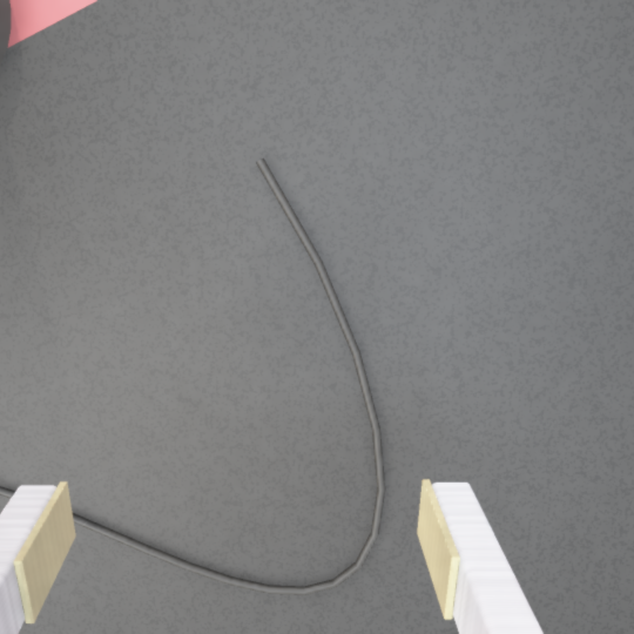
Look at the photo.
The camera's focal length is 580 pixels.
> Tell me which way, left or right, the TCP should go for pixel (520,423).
right
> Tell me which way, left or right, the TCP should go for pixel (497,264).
right
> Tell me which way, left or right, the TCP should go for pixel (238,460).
left
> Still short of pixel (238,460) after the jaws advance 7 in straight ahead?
no
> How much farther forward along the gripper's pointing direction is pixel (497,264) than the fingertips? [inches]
3.9 in
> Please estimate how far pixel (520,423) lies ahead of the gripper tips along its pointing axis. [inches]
3.4 in
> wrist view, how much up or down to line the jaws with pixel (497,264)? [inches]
up: 1.6 in
